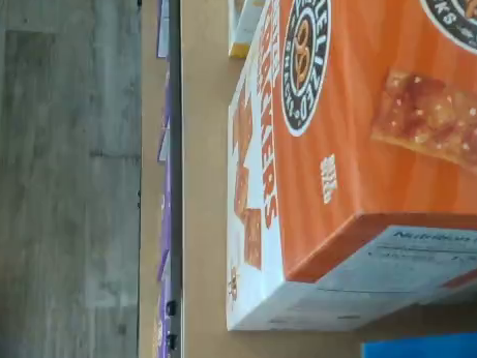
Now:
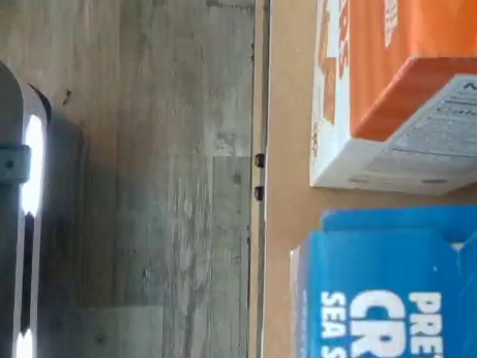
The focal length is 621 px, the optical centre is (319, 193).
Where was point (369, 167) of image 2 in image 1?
[295, 307]
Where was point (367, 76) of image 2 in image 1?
[304, 227]
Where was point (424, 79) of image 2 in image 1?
[363, 230]
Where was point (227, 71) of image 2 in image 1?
[111, 220]
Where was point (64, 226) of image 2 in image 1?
out of view
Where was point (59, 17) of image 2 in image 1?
out of view
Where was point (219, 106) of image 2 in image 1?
[103, 254]
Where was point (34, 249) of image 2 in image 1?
out of view
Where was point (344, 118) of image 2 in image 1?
[274, 263]
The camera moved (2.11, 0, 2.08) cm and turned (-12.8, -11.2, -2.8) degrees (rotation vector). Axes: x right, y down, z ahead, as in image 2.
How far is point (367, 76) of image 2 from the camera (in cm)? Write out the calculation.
In image 1: (304, 227)
Lens distortion: small
Without the rotation = (304, 227) rotated by (12.8, 11.2, 2.8) degrees = (429, 89)
Parallax in x = 429 - 367 = 62 px
Pixels from centre = 429 - 319 = 110 px
Depth = (focal length * move right - pixels from centre * move ahead) / parallax = (621 * 2.11 - 110 * 2.08) / 62 = (1310.31 - 228.8) / 62 = 1081.51 / 62 = 17.4 cm
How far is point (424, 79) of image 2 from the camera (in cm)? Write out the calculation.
In image 1: (363, 230)
Lens distortion: small
Without the rotation = (363, 230) rotated by (12.8, 11.2, 2.8) degrees = (492, 94)
Parallax in x = 492 - 424 = 68 px
Pixels from centre = 492 - 319 = 173 px
Depth = (focal length * move right - pixels from centre * move ahead) / parallax = (621 * 2.11 - 173 * 2.08) / 68 = (1310.31 - 359.84) / 68 = 950.47 / 68 = 14.0 cm
